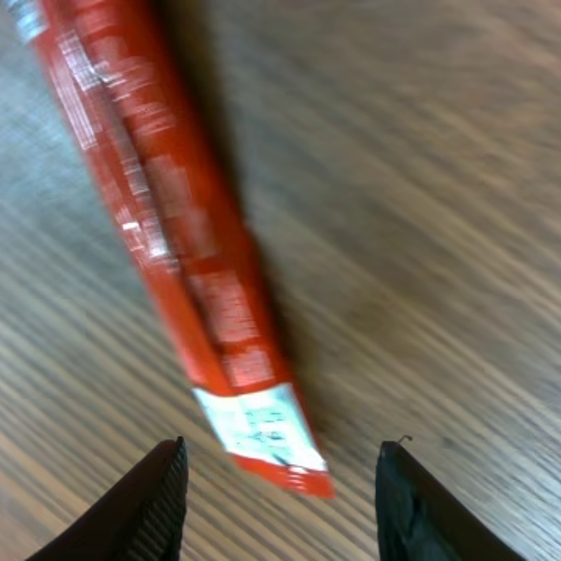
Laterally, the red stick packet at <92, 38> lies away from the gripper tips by 35mm left.
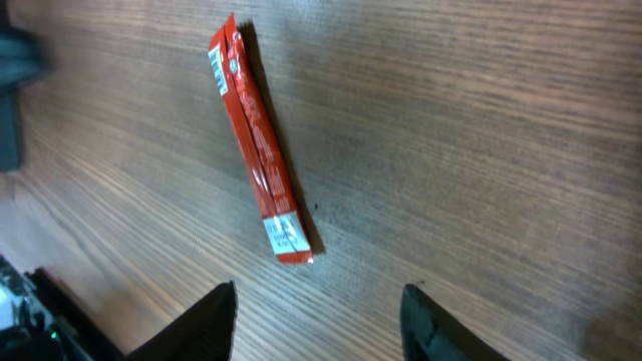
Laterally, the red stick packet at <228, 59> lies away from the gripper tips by 56mm left.
